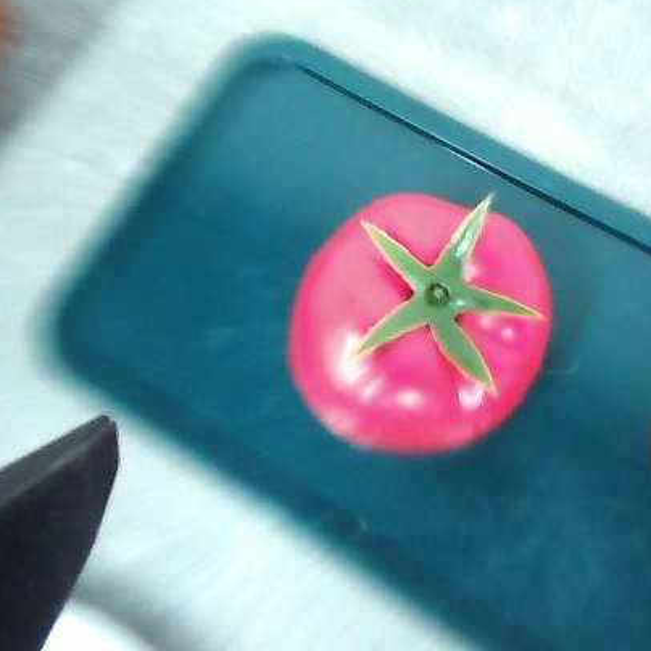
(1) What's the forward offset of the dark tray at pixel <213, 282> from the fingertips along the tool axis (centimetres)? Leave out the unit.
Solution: 15.1
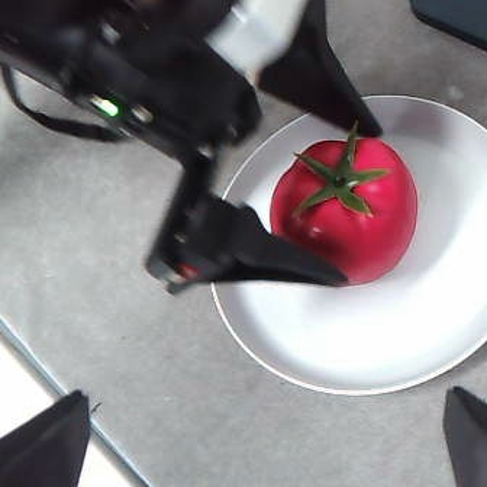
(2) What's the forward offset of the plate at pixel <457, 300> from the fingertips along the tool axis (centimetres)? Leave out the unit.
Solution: 21.4
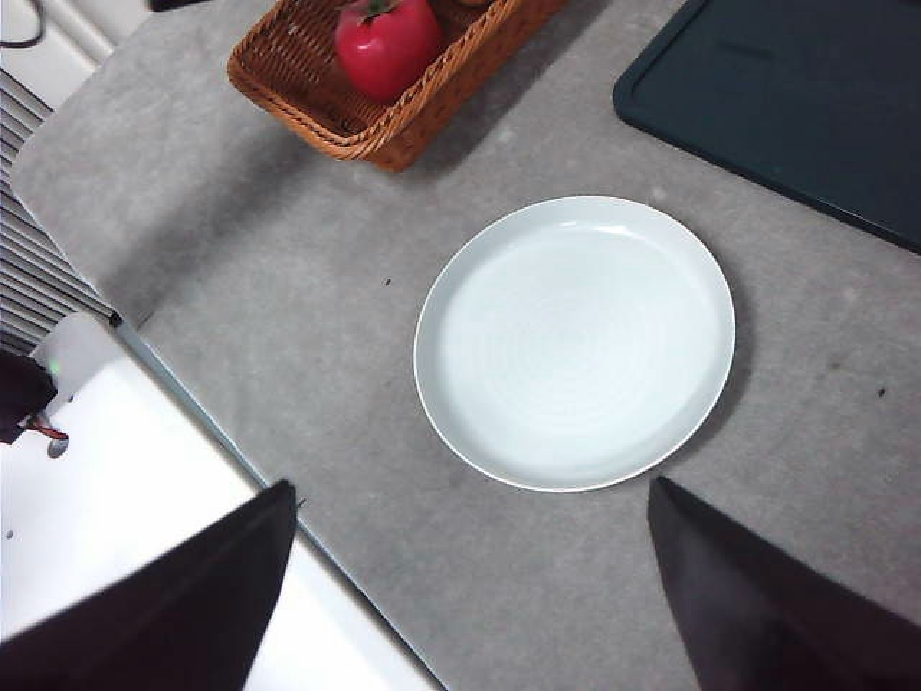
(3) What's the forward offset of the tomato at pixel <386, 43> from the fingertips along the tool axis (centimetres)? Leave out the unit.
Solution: 38.9
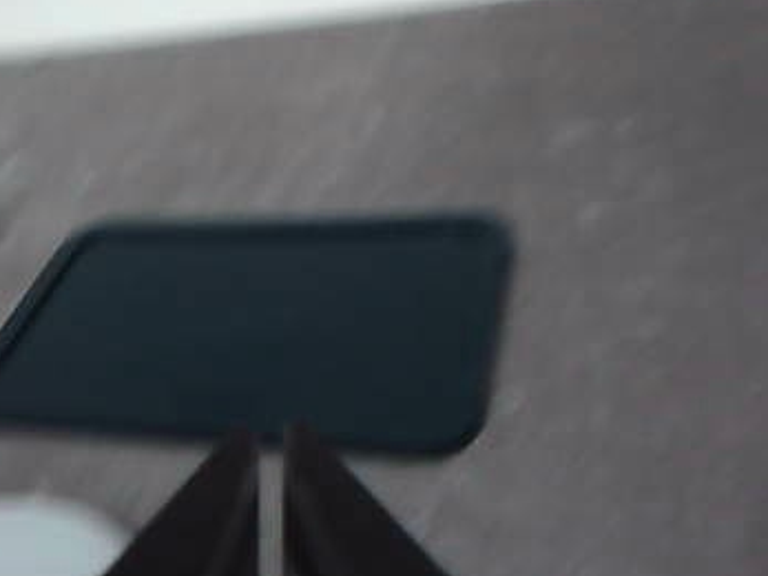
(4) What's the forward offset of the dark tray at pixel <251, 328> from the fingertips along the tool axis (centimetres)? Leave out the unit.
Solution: 34.0
